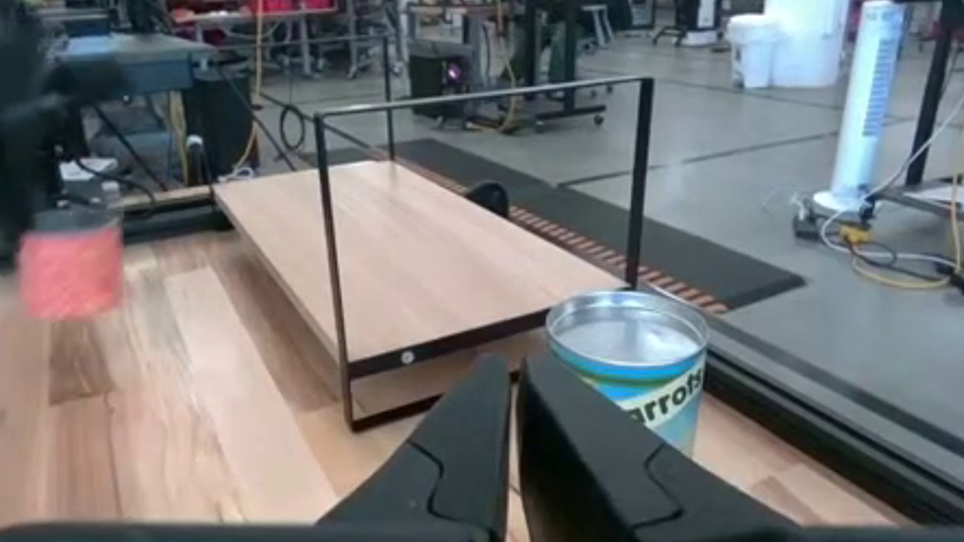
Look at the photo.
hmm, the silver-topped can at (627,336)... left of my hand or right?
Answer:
Right.
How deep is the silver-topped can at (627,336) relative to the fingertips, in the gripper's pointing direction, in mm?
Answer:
Approx. 174 millimetres.
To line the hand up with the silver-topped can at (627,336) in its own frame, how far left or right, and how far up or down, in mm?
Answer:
67 millimetres right; 78 millimetres down.
